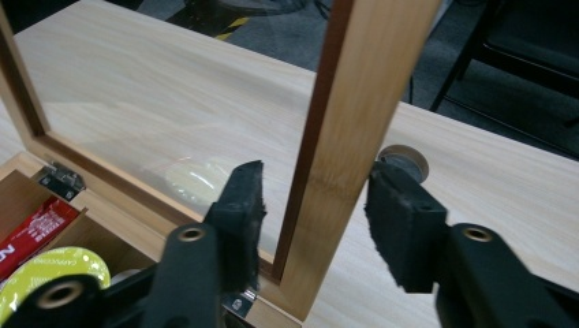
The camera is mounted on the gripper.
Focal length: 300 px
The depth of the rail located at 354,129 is 8.6 centimeters.
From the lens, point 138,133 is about 31.6 centimeters away.
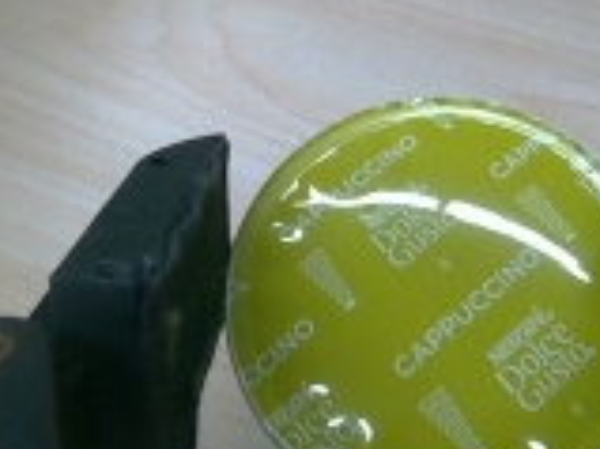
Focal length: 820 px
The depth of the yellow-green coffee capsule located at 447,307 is 8.5 centimeters.
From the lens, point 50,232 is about 16.2 centimeters away.
